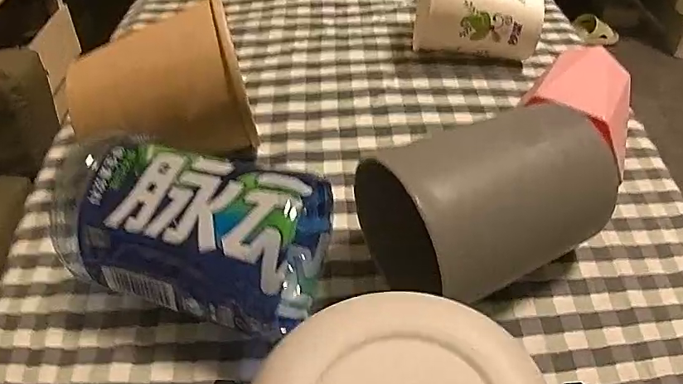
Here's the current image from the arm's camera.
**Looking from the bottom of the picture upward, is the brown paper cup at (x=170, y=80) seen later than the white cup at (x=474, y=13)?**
no

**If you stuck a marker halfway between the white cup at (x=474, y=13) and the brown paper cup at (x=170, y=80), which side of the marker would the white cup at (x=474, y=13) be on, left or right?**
right

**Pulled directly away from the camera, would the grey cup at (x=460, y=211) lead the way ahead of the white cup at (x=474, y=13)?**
no

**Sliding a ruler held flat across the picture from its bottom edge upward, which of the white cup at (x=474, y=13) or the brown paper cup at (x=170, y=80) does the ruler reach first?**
the brown paper cup

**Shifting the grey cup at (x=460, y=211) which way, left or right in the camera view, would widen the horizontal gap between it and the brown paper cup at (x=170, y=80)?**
right

